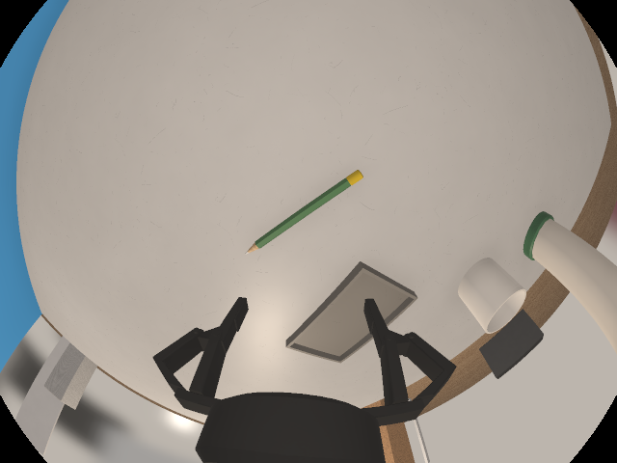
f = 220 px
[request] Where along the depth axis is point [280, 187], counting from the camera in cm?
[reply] ~19.5 cm.
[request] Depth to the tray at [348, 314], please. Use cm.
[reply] ~26.7 cm.
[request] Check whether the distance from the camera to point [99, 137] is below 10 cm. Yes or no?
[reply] No.
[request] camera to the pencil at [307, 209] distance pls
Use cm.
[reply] ~19.7 cm.
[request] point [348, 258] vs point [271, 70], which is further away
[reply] Point [348, 258].
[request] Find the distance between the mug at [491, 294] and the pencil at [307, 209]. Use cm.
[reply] ~25.7 cm.
